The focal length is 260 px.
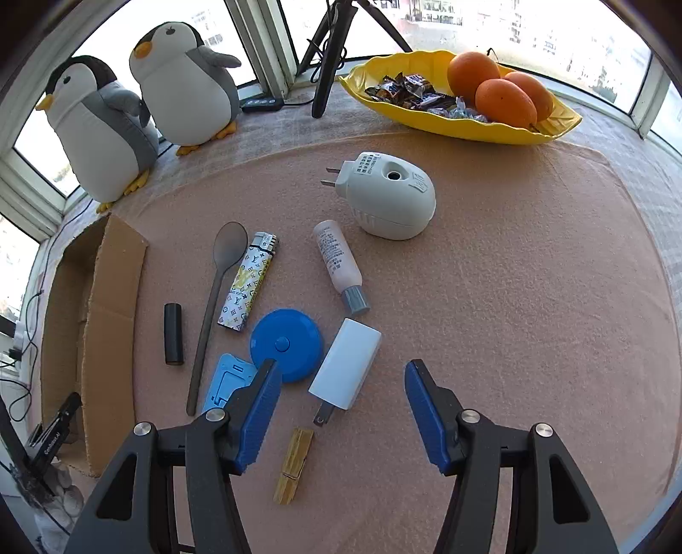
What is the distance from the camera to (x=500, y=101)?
17.8 cm

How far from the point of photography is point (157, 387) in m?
0.182

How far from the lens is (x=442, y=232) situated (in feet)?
0.625

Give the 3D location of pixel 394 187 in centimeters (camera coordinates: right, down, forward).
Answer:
(3.3, -6.9, 15.6)

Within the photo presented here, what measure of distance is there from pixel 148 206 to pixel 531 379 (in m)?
0.448

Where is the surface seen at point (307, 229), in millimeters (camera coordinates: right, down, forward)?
(-28, -54, 209)

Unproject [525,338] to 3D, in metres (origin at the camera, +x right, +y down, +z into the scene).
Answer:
(0.131, 0.030, 0.154)

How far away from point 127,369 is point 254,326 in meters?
0.146

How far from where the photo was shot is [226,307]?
18.5cm

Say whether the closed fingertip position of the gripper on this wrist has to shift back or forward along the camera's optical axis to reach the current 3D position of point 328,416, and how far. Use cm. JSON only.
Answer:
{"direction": "forward", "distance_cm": 1.9}

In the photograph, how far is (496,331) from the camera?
159 mm

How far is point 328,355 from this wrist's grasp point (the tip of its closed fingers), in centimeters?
1.4

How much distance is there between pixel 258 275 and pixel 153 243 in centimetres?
16.7

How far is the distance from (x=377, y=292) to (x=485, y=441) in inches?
5.14

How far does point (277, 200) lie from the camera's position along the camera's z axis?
22.6 centimetres

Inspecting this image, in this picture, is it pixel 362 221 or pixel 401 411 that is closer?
pixel 401 411

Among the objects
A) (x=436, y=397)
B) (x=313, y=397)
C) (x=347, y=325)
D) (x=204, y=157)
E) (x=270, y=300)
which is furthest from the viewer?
(x=204, y=157)

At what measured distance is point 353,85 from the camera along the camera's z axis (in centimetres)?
21.5

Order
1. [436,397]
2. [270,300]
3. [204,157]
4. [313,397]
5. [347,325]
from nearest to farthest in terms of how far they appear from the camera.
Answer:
[436,397] → [347,325] → [313,397] → [270,300] → [204,157]

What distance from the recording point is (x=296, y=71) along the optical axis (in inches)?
11.40

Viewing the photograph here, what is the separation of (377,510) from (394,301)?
146 mm

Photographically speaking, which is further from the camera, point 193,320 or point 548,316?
point 193,320

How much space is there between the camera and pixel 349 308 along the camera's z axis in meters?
0.170

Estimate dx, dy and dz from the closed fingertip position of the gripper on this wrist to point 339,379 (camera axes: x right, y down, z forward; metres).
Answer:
(-0.002, 0.007, 0.004)

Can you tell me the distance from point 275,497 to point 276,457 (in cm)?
3.0

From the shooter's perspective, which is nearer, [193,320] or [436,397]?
[436,397]

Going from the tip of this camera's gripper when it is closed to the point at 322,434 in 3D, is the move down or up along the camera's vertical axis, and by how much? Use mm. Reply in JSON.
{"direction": "down", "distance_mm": 54}
